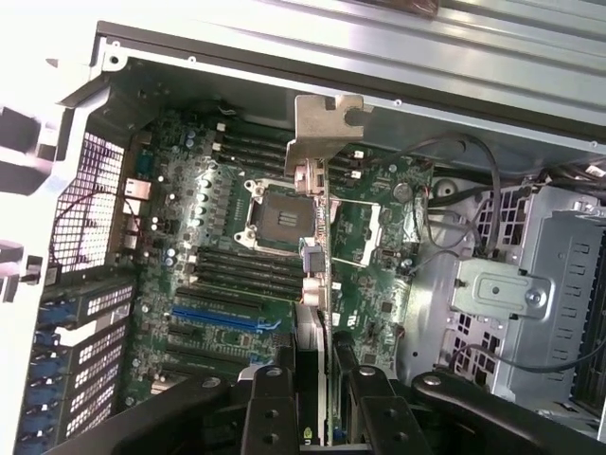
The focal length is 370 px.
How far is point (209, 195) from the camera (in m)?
0.387
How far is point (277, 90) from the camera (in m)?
0.262
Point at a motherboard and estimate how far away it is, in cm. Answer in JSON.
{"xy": [222, 255], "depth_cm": 38.8}
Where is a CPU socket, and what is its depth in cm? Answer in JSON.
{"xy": [280, 218], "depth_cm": 38.9}
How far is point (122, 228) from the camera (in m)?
0.369
